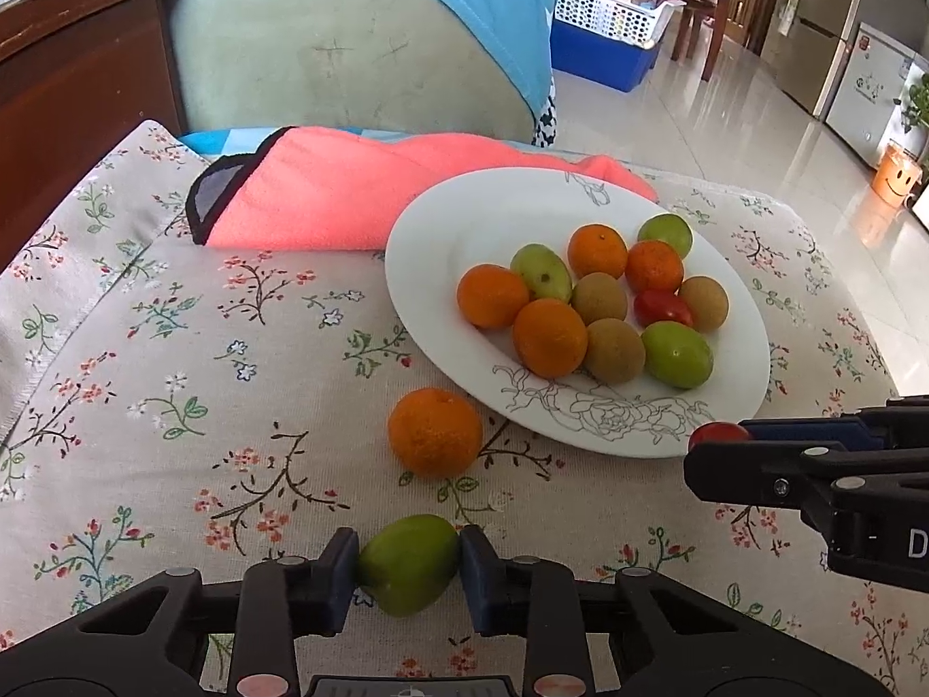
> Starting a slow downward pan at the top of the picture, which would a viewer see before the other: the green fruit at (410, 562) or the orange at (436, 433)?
the orange
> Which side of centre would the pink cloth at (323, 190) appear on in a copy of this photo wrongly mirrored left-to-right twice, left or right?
left
